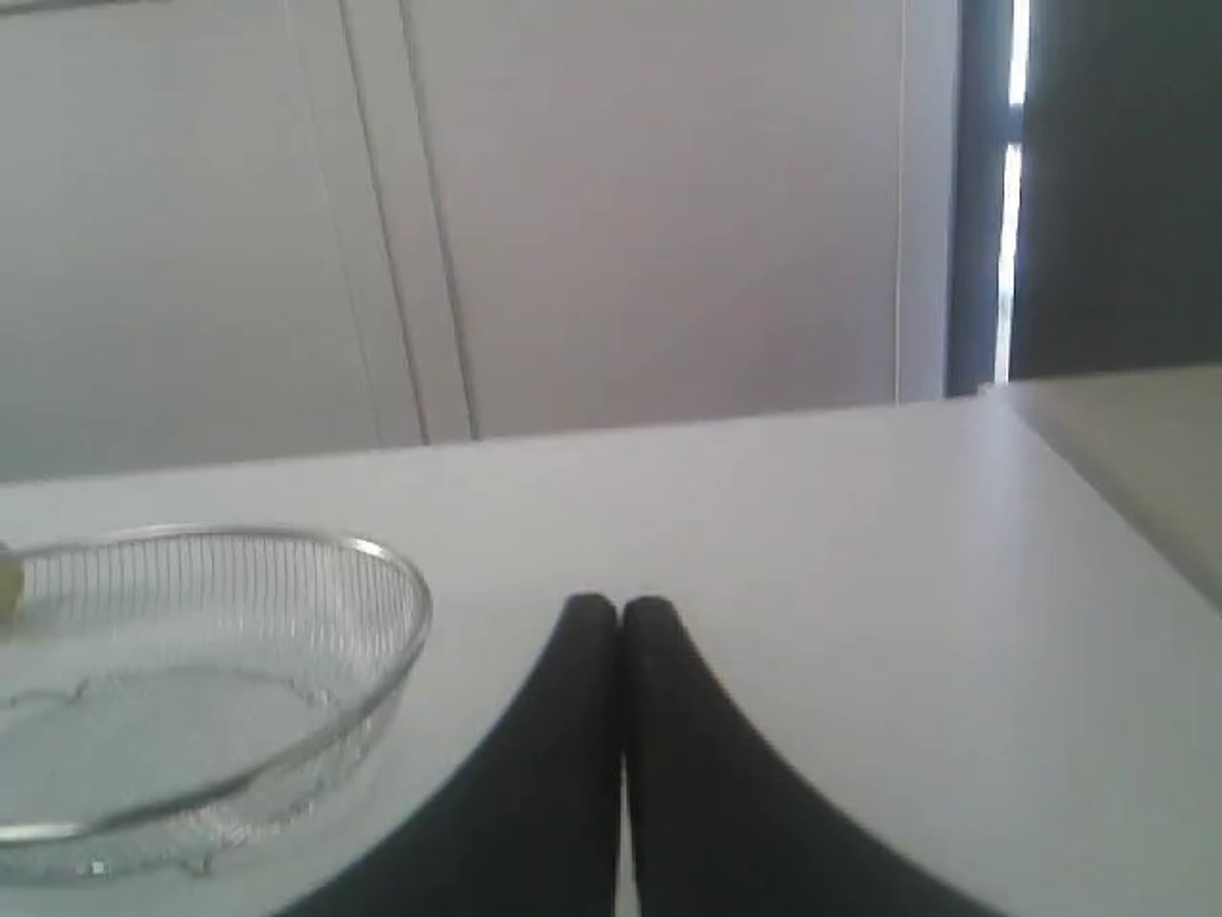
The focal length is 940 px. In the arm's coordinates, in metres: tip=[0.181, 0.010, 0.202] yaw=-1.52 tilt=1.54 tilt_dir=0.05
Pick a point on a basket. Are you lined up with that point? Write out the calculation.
Basket: at (365, 652)
Going straight down, the gripper lands: below the image
Offset right in the image ≈ -0.135 m
Offset up in the image ≈ 0.281 m
Image right, in the arm's axes = (cos(yaw), sin(yaw)) = (cos(-1.52), sin(-1.52)) = (0.051, -0.999)
Image up, in the arm's axes = (-sin(yaw), cos(yaw)) = (0.999, 0.051)
Move = offset right * image right + offset up * image up = -0.135 * (0.051, -0.999) + 0.281 * (0.999, 0.051) = (0.274, 0.149) m
Goal = tip + move = (0.181, 0.010) + (0.274, 0.149) = (0.455, 0.159) m
Length of the move = sqrt(0.274^2 + 0.149^2) = 0.312 m
Lined up (within 0.02 m)? 0.312 >= 0.02, so no
